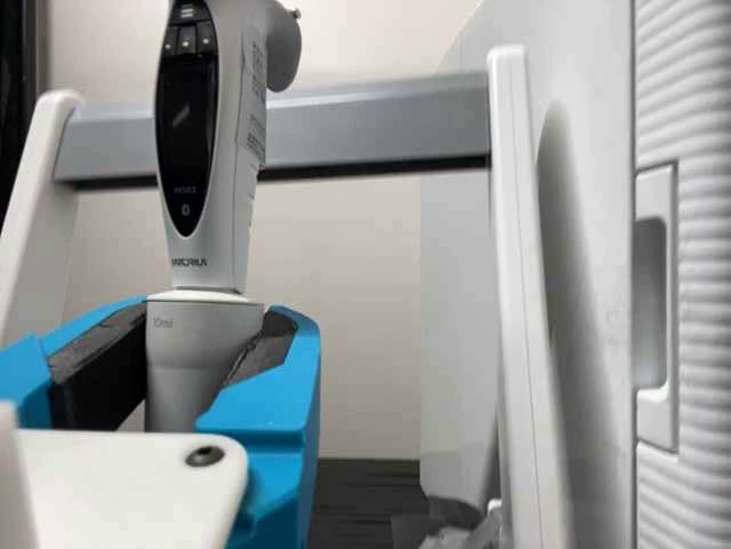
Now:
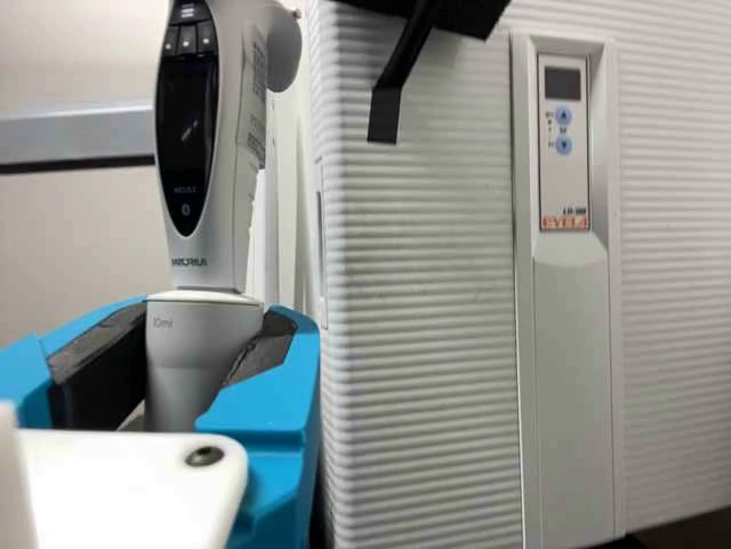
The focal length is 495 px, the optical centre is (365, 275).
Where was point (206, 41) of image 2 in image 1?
moved
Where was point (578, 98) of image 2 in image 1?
out of view
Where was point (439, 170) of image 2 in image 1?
out of view
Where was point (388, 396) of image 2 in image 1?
out of view
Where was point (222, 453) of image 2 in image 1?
on the gripper
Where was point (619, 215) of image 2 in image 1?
out of view
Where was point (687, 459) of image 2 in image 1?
out of view
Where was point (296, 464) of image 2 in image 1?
on the gripper
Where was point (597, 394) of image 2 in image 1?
out of view
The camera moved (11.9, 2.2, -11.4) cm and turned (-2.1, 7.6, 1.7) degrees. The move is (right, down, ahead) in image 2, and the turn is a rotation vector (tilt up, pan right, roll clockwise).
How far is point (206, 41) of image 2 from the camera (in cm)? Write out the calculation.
In image 1: it moved, so can't triangulate
Depth ~ 11.4 cm
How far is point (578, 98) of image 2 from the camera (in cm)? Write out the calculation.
In image 1: out of view, so can't triangulate
Depth ~ 34.2 cm
